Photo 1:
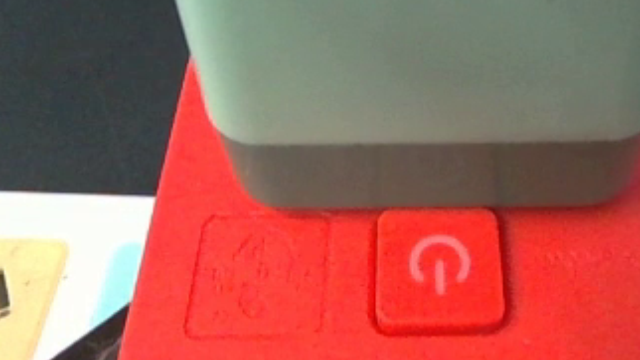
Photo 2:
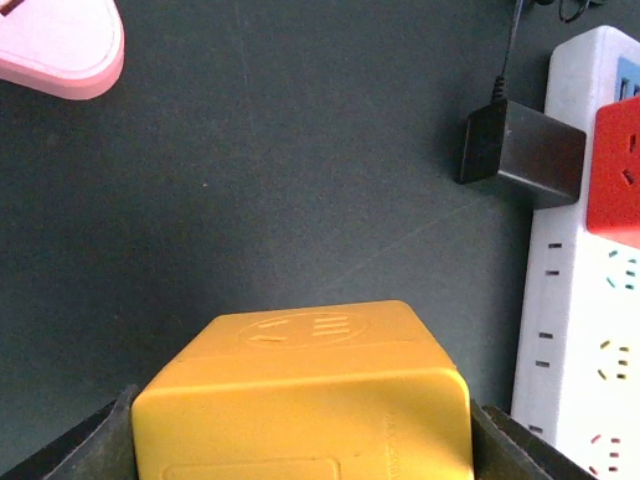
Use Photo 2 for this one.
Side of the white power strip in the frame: right.
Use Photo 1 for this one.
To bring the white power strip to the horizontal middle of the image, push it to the right.
